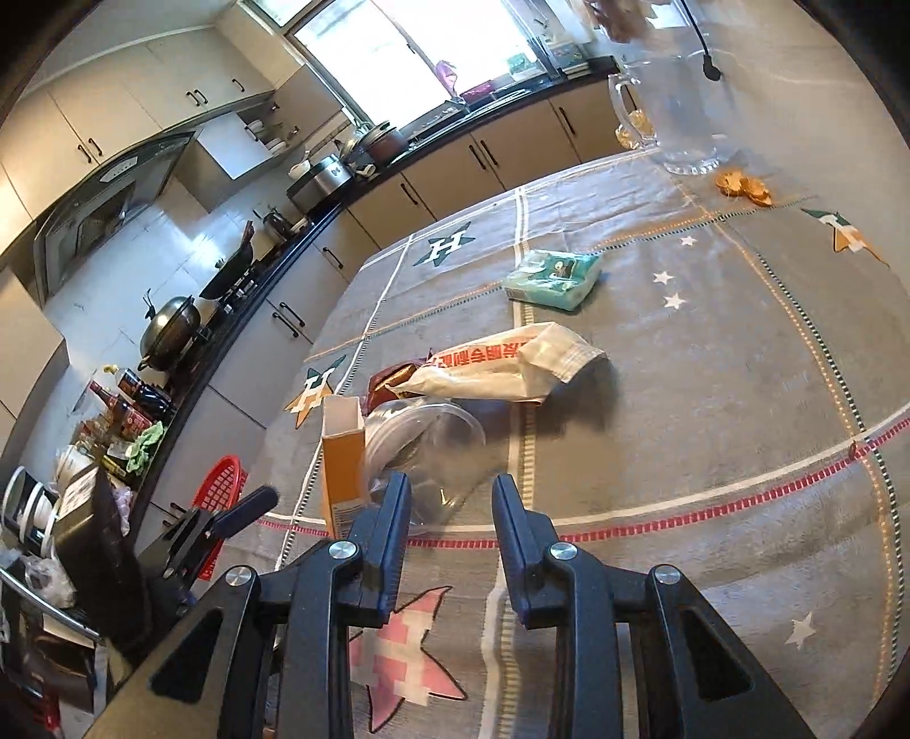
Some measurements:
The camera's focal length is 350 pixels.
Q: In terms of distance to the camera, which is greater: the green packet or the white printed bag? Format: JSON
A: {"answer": "green packet"}
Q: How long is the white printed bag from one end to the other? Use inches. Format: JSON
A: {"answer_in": 4.0}
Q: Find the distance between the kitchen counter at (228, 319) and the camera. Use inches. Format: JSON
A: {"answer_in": 41.8}
